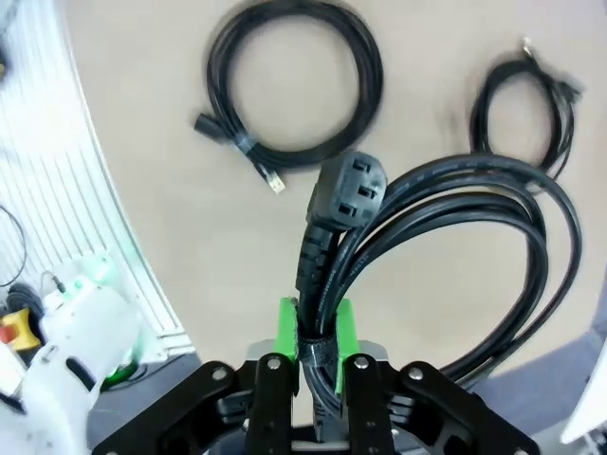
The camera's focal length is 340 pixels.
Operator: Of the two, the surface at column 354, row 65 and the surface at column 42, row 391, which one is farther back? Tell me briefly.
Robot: The surface at column 42, row 391, I'd say.
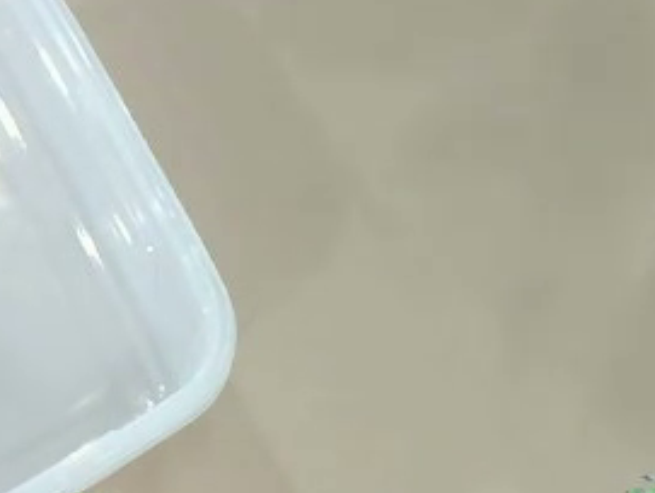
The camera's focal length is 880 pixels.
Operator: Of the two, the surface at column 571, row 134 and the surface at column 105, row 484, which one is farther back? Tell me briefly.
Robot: The surface at column 571, row 134, I'd say.
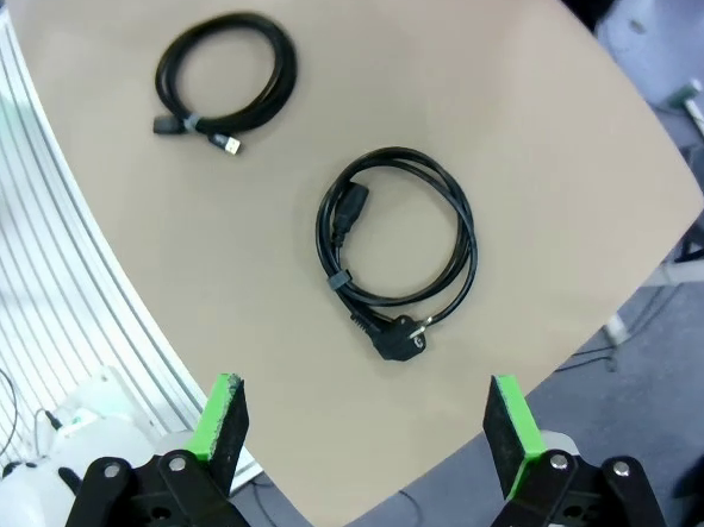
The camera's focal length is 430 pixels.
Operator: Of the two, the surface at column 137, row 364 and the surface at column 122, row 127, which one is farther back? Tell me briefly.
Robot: The surface at column 137, row 364, I'd say.
